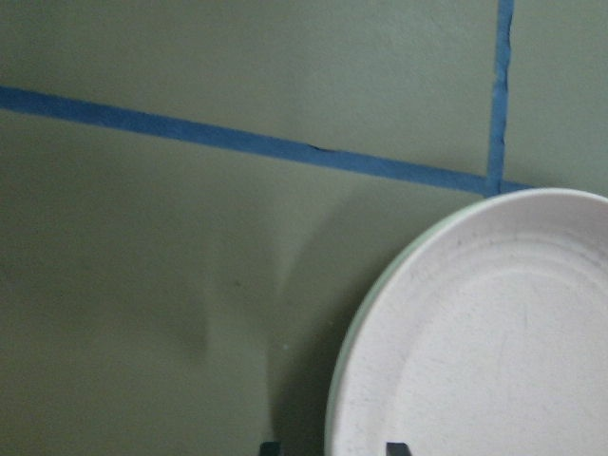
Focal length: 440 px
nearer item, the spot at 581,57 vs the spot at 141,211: The spot at 141,211.
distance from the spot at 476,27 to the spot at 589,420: 21.6cm.
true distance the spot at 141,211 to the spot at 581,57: 25.5cm.
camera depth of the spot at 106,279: 19.1cm.
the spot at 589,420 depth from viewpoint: 22.8cm.
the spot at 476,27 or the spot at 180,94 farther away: The spot at 476,27.
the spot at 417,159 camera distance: 22.5cm.
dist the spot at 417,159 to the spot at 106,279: 15.8cm.
